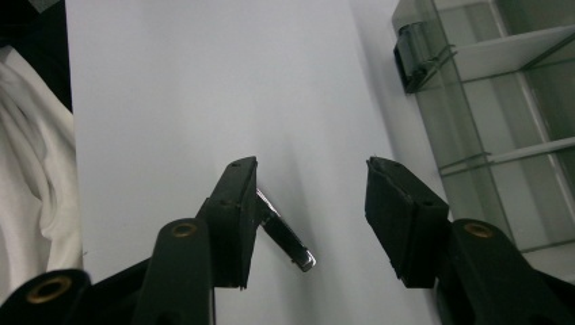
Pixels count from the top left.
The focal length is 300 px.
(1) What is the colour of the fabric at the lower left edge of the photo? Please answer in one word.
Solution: White
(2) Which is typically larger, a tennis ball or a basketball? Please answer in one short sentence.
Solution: A basketball is typically larger than a tennis ball.
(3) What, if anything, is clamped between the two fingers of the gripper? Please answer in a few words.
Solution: Nothing is clamped between them.
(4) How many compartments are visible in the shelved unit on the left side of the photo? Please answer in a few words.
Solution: The shelved unit is on the right.
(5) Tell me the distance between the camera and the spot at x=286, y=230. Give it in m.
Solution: 0.145
